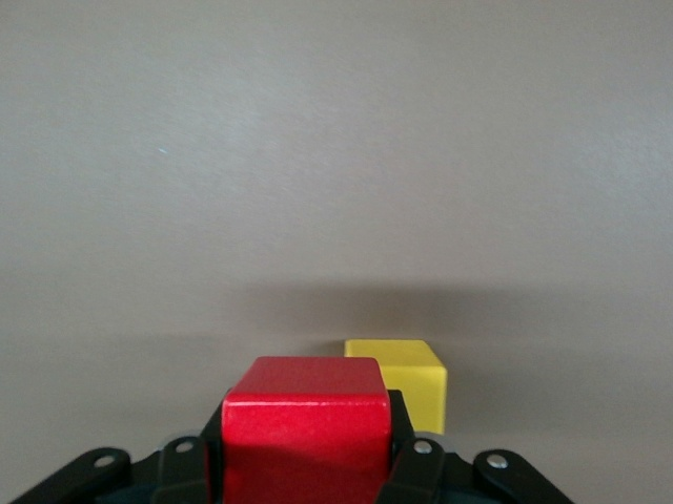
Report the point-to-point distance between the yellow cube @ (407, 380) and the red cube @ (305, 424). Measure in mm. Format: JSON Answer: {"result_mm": 101}
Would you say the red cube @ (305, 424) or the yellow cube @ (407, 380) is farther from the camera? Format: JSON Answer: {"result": "yellow cube"}
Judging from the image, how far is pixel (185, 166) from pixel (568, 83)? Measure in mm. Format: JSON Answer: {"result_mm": 233}
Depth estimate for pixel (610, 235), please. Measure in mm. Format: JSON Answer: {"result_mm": 252}
